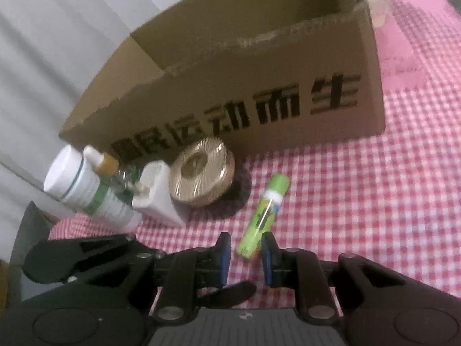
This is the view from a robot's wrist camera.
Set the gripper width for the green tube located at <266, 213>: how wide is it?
roughly 1.6 cm
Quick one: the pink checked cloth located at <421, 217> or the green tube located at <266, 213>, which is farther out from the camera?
the green tube
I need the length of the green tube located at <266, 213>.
roughly 6.7 cm
